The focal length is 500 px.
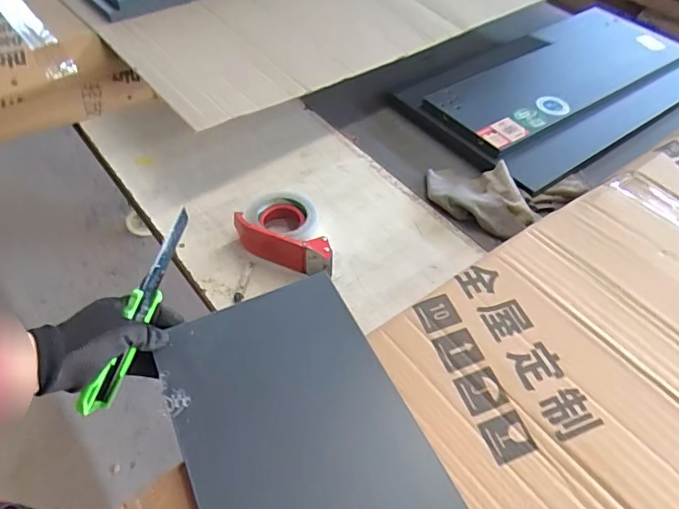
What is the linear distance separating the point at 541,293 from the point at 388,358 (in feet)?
0.652

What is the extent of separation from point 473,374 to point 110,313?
0.361m

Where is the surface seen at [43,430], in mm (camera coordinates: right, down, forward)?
(-703, 420, 1183)

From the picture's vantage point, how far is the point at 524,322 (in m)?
0.548

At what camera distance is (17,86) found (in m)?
0.852

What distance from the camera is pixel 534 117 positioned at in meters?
0.894

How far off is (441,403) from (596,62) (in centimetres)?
89.9

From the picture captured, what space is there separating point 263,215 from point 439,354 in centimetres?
37.1

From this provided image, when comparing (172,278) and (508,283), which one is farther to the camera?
(172,278)

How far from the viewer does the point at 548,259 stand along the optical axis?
59.9cm

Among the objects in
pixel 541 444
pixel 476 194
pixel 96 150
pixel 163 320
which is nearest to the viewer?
pixel 541 444

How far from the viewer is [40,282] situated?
1.771 meters

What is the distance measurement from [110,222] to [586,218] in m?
1.480

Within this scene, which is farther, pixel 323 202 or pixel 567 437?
pixel 323 202

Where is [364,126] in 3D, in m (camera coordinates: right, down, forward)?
(0.047, -0.241, 0.935)

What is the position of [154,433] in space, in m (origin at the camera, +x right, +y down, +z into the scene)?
(-0.459, 0.444, 1.234)

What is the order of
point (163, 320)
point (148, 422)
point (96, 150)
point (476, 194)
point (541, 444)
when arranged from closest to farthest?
point (541, 444) < point (163, 320) < point (476, 194) < point (96, 150) < point (148, 422)

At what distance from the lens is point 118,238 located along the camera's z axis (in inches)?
65.42

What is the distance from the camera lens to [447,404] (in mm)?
485

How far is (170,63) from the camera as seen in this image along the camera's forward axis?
901 mm

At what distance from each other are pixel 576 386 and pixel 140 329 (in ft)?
1.416

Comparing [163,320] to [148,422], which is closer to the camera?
[163,320]

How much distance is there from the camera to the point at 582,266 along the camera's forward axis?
0.592 m
